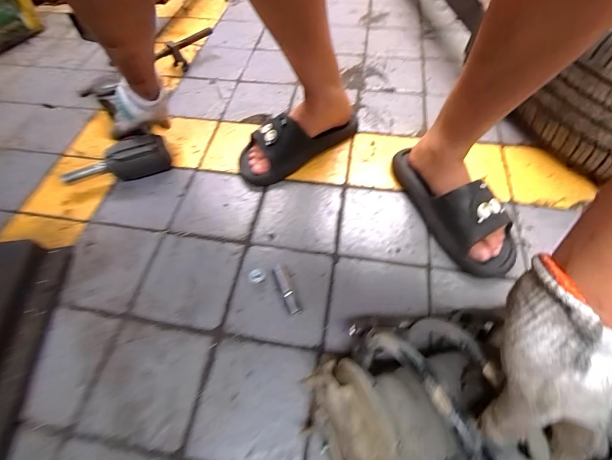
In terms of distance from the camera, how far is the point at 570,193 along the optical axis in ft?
1.876

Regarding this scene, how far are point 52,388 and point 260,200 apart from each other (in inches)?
16.75

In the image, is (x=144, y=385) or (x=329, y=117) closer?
(x=144, y=385)

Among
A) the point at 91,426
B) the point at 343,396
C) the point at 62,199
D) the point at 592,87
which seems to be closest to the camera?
the point at 343,396

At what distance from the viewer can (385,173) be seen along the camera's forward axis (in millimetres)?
618

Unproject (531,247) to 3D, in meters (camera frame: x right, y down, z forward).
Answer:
(0.379, 0.029, 0.522)

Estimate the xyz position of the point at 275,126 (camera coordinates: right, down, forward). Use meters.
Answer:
(-0.059, -0.202, 0.609)

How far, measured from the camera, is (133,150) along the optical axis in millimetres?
581

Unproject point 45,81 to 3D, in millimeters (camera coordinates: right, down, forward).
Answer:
(-709, -406, 848)

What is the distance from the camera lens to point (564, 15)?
0.282 meters

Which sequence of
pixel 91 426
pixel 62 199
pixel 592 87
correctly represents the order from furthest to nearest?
1. pixel 62 199
2. pixel 592 87
3. pixel 91 426

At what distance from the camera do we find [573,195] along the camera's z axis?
570 millimetres

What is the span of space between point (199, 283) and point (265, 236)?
0.134 m

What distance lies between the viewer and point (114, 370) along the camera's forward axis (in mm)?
459

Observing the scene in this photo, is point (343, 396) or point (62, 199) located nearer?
point (343, 396)

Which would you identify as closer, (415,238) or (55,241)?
(415,238)

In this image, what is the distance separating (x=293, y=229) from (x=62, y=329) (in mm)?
402

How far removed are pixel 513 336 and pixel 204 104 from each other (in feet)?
2.496

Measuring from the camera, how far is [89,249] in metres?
0.556

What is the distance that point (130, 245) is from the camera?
0.549 meters

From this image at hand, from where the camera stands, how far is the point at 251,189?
23.73 inches

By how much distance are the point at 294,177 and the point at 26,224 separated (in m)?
0.584

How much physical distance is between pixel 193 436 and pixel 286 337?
17.1cm
